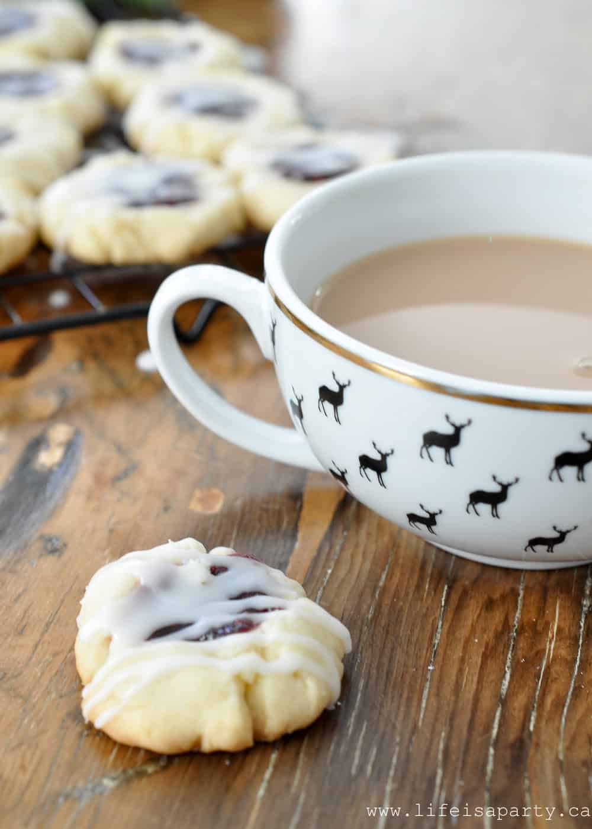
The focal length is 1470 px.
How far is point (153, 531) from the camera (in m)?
0.32
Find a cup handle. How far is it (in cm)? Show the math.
Pixel: (196, 387)
Endpoints: (177, 271), (265, 457)
Apparent size = sqrt((265 - 177)^2 + (457 - 271)^2) = 206 px
True size ≈ 4.5 cm
Depth = focal length * true size / apparent size = 1470 * 4.5 / 206 = 32.1 cm
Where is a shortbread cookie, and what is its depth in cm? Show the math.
Pixel: (202, 650)
Endpoints: (78, 640), (341, 665)
Apparent size = sqrt((341 - 78)^2 + (665 - 640)^2) = 264 px
True size ≈ 4.9 cm
Depth = focal length * true size / apparent size = 1470 * 4.9 / 264 = 27.3 cm
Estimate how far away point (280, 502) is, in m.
0.33
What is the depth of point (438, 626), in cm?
29.5
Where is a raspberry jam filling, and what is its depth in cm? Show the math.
Pixel: (211, 632)
Endpoints: (147, 638), (270, 609)
Apparent size = sqrt((270 - 147)^2 + (638 - 609)^2) = 126 px
True size ≈ 2.4 cm
Depth = focal length * true size / apparent size = 1470 * 2.4 / 126 = 28.0 cm
